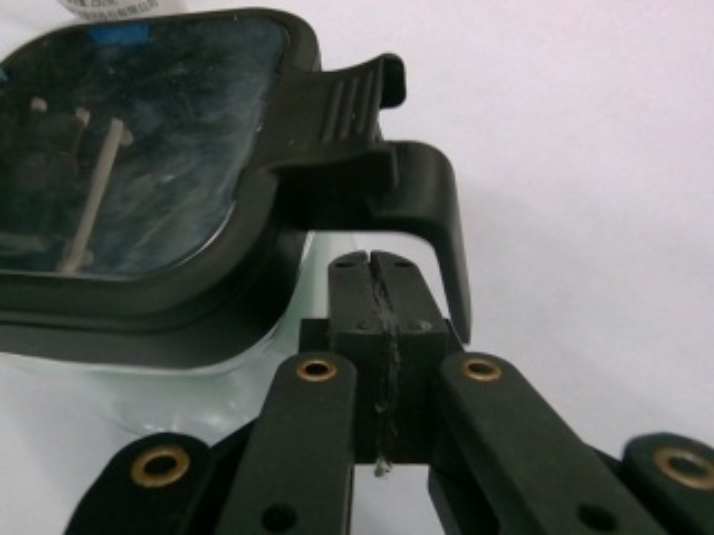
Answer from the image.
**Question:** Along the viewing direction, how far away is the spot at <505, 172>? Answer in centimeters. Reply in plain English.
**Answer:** The distance between the lens and the spot at <505, 172> is 18.3 cm.

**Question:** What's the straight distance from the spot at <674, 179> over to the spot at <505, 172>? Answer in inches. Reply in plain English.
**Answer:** Measured point to point, the spot at <674, 179> and the spot at <505, 172> are 2.2 in apart.

